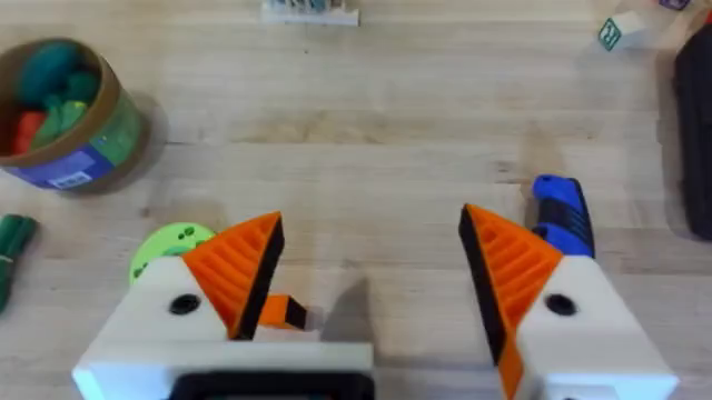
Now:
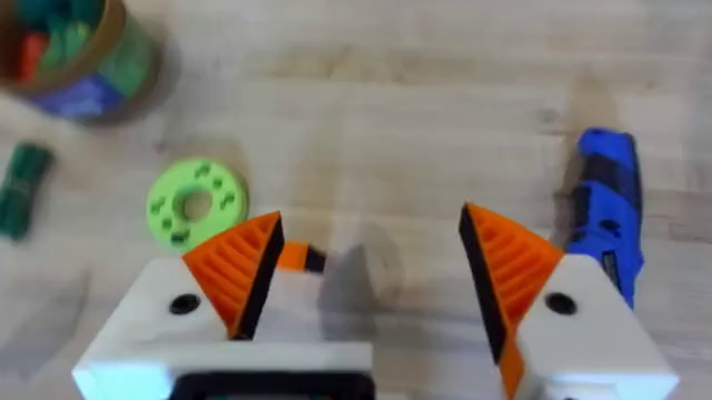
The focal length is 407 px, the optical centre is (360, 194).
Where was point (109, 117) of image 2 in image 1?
[96, 187]
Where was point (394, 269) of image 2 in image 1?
[374, 317]
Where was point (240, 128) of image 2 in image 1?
[223, 191]
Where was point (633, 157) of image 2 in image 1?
[581, 198]
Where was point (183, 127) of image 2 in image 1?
[167, 193]
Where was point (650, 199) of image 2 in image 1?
[600, 237]
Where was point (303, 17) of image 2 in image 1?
[279, 90]
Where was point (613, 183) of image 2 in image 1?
[565, 223]
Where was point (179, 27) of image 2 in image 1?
[165, 102]
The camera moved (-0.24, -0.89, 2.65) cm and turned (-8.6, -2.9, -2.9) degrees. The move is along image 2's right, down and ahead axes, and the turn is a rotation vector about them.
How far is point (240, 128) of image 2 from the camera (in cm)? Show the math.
Same point in image 1: (223, 191)
Lens distortion: small
Without the rotation = (223, 191) rotated by (8.6, 2.9, 2.9) degrees = (246, 123)
Parallax in x = 246 - 240 = 6 px, too small to triangulate
Depth ≈ 40.3 cm
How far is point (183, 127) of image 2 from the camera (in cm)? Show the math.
Same point in image 1: (167, 193)
Lens distortion: small
Without the rotation = (167, 193) rotated by (8.6, 2.9, 2.9) degrees = (191, 123)
Parallax in x = 191 - 183 = 8 px, too small to triangulate
Depth ≈ 40.8 cm
